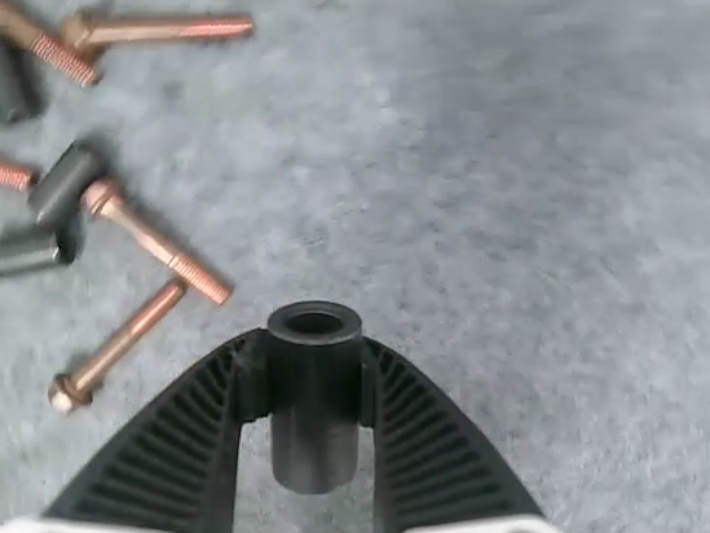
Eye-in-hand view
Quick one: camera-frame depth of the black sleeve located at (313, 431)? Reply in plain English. The range from the camera to the black sleeve located at (313, 431) is 4.9 inches.
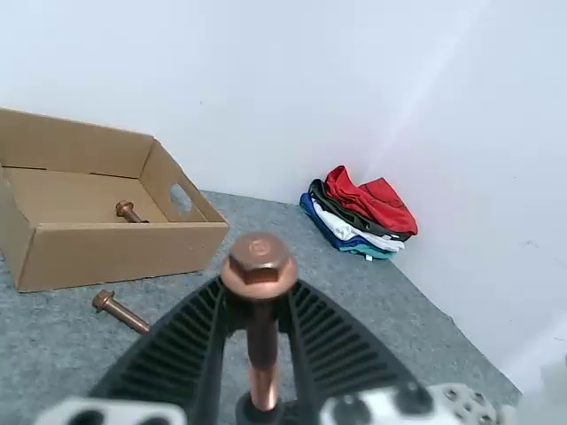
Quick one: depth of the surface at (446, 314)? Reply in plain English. The range from the camera to the surface at (446, 314) is 27.7 inches.
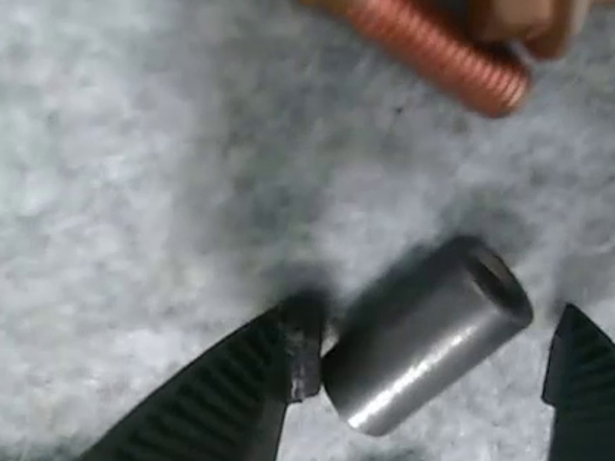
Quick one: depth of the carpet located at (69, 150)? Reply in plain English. The range from the camera to the carpet located at (69, 150) is 4.0 inches.
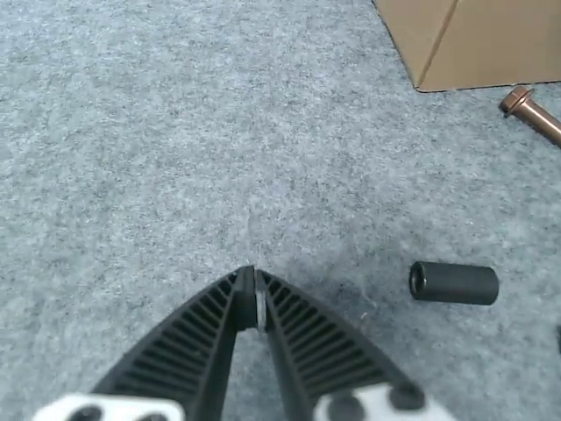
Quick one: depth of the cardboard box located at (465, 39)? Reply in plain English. The range from the camera to the cardboard box located at (465, 39) is 8.9 inches.
